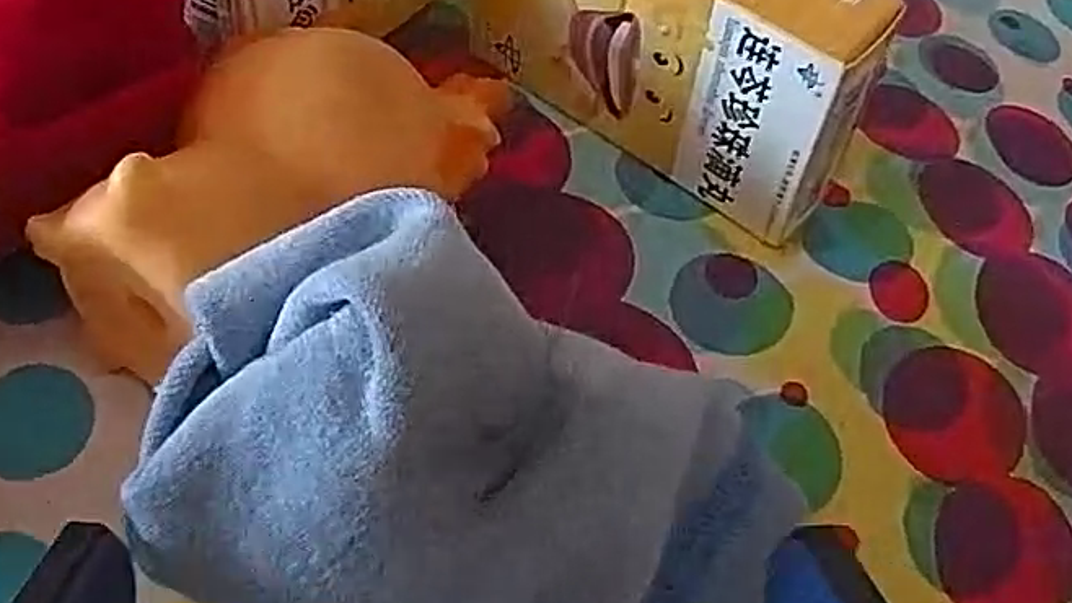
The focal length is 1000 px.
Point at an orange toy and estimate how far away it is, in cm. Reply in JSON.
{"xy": [310, 119], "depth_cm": 16.5}
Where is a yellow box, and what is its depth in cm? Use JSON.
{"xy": [727, 52], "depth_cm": 17.3}
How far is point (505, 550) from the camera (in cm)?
12.1
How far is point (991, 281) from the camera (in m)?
0.189
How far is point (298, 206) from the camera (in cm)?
16.2
